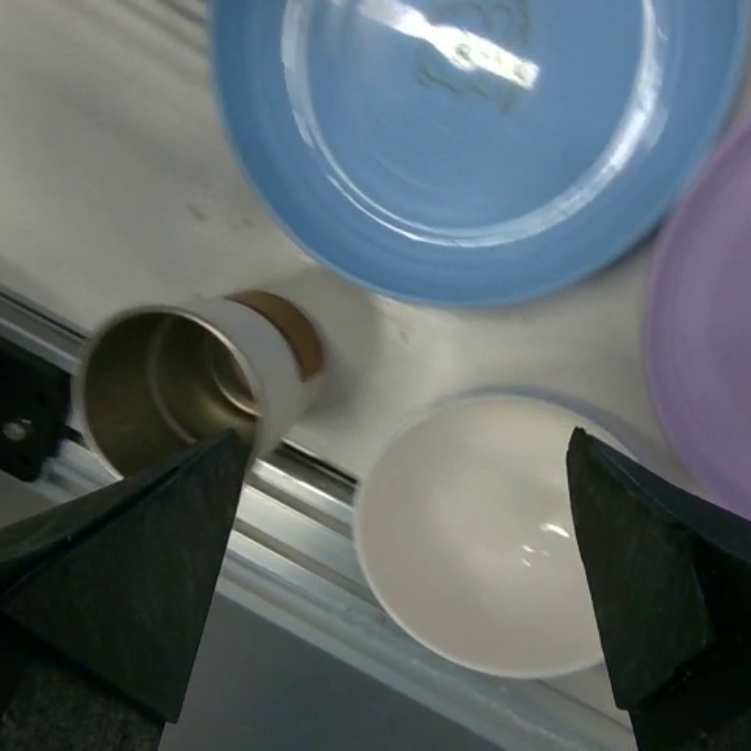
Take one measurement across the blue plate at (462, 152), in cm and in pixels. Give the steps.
Real span: about 18.2 cm
Edges: (237, 152), (706, 152)
Span in the image = 706 - 237 = 469 px
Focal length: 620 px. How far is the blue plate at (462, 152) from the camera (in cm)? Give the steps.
Depth = focal length * real span / span in the image = 620 * 18.2 / 469 = 24.1 cm
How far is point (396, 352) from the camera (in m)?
0.289
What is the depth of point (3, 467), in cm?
34.2
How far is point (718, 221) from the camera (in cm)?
23.7
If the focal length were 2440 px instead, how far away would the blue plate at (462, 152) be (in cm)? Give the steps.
Depth = focal length * real span / span in the image = 2440 * 18.2 / 469 = 94.7 cm
